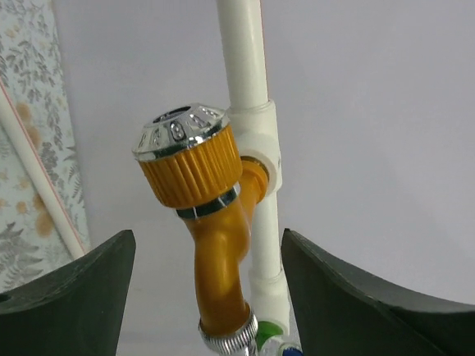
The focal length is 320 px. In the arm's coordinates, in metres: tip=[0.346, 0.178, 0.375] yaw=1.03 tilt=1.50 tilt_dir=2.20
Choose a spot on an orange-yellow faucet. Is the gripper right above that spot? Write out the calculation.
Orange-yellow faucet: at (197, 172)
Going straight down, the gripper lands: left of the image
Error right in the image ≈ -0.043 m (as if seen from straight overhead; perspective puts the point's pixel right of the landing spot)
Error up in the image ≈ 0.015 m
Image right, in the arm's axes = (cos(yaw), sin(yaw)) = (cos(1.03), sin(1.03)) = (0.515, 0.857)
Image up, in the arm's axes = (-sin(yaw), cos(yaw)) = (-0.857, 0.515)
Move = error right · image right + error up · image up = -0.043 · (0.515, 0.857) + 0.015 · (-0.857, 0.515) = (-0.035, -0.029) m
Goal = tip + move = (0.346, 0.178) + (-0.035, -0.029) = (0.311, 0.149) m
Length of the move = √((-0.035)² + (-0.029)²) = 0.045 m
Lined up (within 0.02 m)? 0.045 ≥ 0.02, so no
